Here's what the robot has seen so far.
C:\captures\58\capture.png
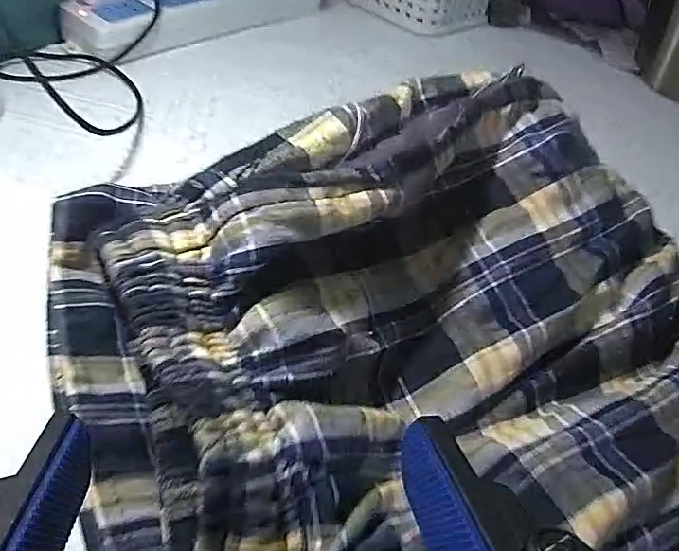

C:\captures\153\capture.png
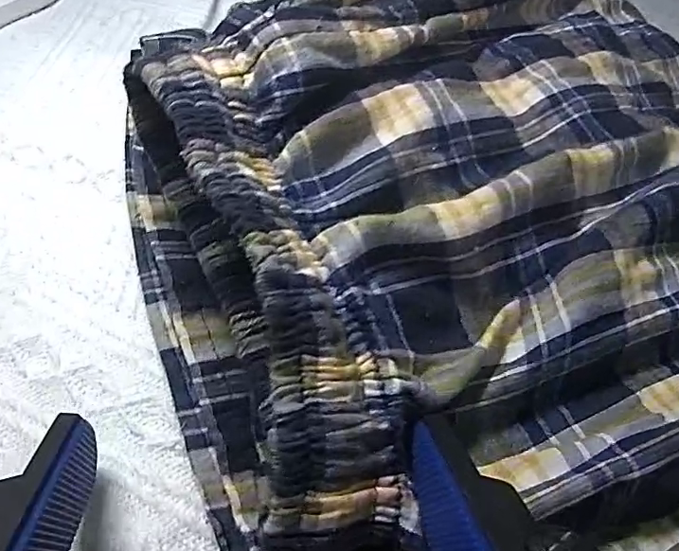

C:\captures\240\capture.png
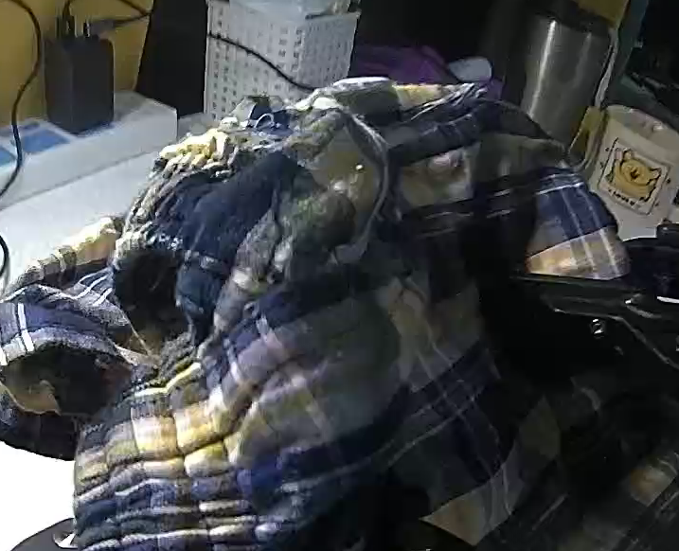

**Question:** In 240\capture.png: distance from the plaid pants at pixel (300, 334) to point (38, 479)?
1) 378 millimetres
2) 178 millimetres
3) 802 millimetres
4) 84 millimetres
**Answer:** 2)

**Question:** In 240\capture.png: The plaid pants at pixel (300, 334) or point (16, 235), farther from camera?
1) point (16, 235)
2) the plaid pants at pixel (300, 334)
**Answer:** 1)

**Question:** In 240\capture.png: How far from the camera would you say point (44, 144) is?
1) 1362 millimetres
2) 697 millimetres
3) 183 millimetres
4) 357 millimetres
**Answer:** 4)

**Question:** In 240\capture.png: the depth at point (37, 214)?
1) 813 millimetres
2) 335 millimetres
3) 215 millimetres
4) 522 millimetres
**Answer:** 2)

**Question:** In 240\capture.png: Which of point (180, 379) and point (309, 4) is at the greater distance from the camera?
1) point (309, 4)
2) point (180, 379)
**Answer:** 1)

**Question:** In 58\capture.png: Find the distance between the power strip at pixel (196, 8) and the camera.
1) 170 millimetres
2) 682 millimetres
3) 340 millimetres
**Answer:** 3)

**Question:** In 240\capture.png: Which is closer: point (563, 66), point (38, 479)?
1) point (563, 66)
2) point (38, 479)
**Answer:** 2)

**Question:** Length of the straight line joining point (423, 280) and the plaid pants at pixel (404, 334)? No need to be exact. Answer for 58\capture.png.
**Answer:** 21 millimetres

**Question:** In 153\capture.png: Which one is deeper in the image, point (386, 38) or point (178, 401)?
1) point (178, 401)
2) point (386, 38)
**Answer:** 2)

